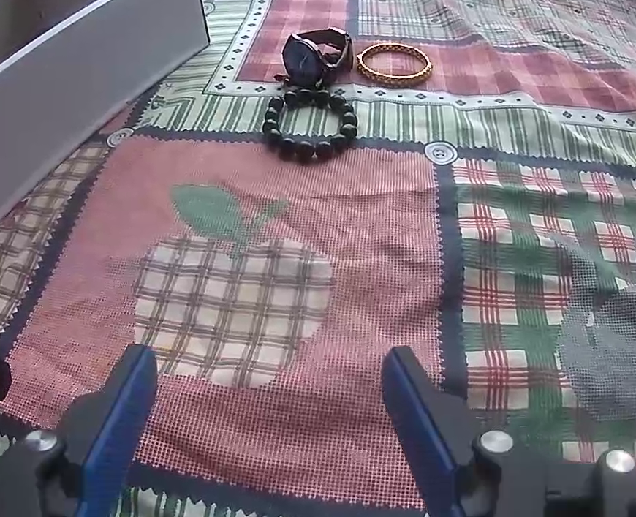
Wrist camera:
Can you tell how far the spot at (105,175) is from the camera in mm? Roughly is fine. Return JSON.
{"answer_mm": 294}
How far away does the spot at (245,126) sit from the point where this was shot in mm? Roughly is fine. Return JSON.
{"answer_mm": 322}
How much distance lies between the spot at (105,175) and the spot at (64,461), point to point in mm? Roughly is fine. Return JSON.
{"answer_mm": 269}
As seen in the photo, which lies farther from the camera: the spot at (64,461) or the spot at (321,179)? Return JSON.
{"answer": "spot at (321,179)"}
Depth reading at the spot at (417,418) in mm? Roughly is fine. Return JSON.
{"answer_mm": 94}
Is the spot at (74,110) or is the spot at (530,28) the farther one from the camera? Return JSON.
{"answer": "spot at (530,28)"}
Compute the norm of the vector from the spot at (245,126) to the spot at (74,110). Answer in mm. Roughly is fine. Return JSON.
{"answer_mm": 137}
How long would a straight line from the spot at (417,418) to the spot at (321,179) be in mm? Roughly is fine. Return JSON.
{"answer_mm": 211}
